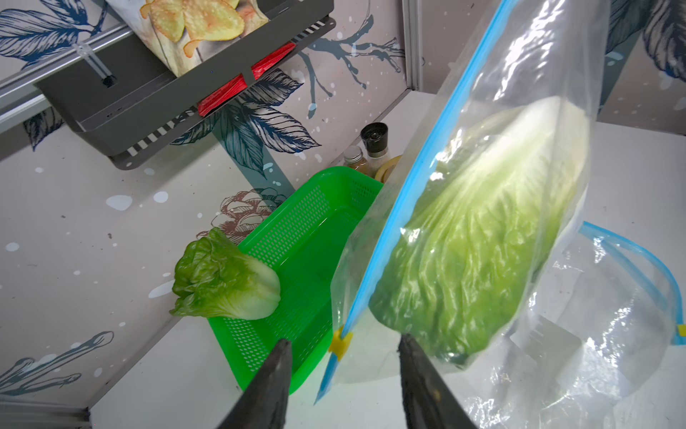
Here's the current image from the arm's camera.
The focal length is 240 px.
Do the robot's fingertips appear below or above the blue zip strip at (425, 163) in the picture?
Below.
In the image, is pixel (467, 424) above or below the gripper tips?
Below.
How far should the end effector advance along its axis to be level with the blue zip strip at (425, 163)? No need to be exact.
About 4 cm.
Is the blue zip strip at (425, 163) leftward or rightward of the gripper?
Right.
